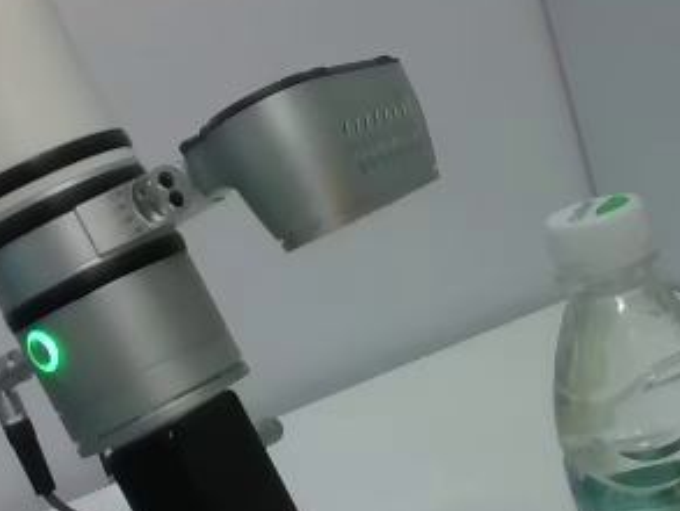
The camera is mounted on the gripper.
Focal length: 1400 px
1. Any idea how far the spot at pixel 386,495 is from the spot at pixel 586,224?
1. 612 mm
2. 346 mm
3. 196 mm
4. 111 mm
2. 346 mm
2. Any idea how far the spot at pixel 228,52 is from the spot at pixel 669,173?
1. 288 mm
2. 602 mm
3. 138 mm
1. 288 mm
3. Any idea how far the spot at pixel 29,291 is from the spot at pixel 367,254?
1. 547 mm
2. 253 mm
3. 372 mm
1. 547 mm
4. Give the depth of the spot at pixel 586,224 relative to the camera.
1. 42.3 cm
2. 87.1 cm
1. 42.3 cm
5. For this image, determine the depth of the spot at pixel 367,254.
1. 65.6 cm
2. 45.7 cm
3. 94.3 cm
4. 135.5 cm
3. 94.3 cm
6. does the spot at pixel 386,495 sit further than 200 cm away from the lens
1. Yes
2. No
2. No
